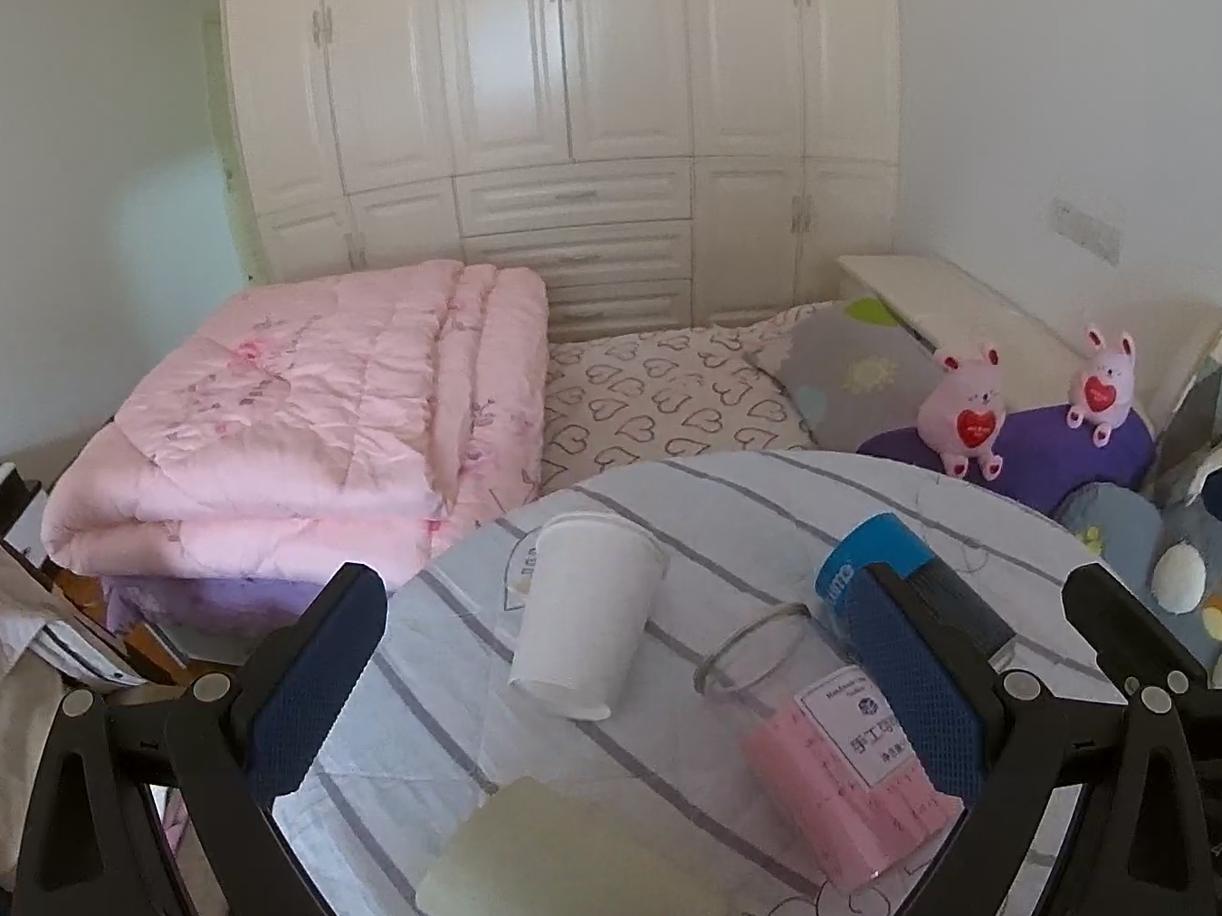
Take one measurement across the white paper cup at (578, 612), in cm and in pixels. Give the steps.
Actual size ~ 6.2 cm
Edges: (527, 593), (641, 636)
Size in the image = sqrt((641 - 527)**2 + (636 - 593)**2) = 122 px
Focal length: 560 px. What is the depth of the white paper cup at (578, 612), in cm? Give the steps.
Depth = focal length * actual size / size in the image = 560 * 6.2 / 122 = 28.5 cm
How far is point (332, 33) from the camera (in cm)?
140.4
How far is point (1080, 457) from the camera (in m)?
0.612
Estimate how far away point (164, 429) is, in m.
0.785
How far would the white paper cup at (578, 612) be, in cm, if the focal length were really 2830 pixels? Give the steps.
Depth = focal length * actual size / size in the image = 2830 * 6.2 / 122 = 143.8 cm
